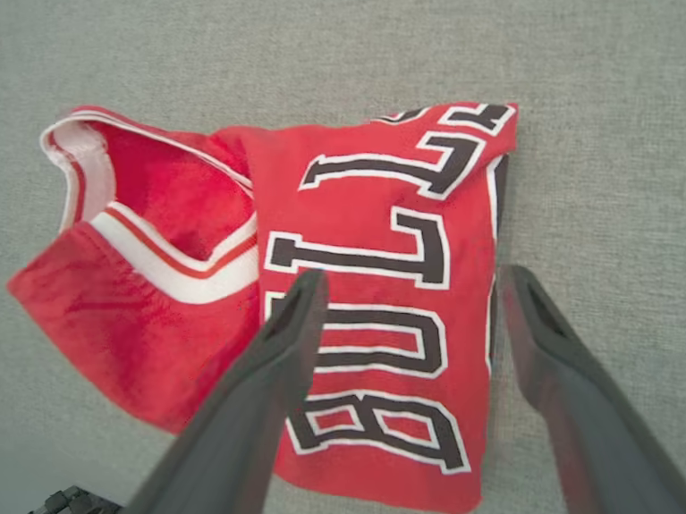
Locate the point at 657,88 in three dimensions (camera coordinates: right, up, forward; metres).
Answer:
(0.127, 0.069, 0.162)

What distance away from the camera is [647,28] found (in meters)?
0.167

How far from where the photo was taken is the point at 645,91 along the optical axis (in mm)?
163

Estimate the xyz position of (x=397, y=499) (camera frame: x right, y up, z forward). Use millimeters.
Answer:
(21, -94, 171)

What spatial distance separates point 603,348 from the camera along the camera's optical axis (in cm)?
16.0

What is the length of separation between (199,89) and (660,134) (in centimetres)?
23.4

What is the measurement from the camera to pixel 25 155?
1.037 feet

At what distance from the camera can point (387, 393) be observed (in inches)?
6.38

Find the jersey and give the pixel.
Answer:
[362, 227]

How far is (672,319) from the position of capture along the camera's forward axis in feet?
0.497

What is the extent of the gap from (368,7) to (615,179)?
148 mm

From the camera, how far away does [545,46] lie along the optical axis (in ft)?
0.599

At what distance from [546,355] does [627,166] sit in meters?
0.128

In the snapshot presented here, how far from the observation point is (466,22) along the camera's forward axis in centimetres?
19.9

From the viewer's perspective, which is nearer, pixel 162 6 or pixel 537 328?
pixel 537 328

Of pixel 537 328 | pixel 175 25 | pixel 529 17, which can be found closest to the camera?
pixel 537 328

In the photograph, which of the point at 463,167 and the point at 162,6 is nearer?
the point at 463,167

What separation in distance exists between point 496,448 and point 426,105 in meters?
0.152
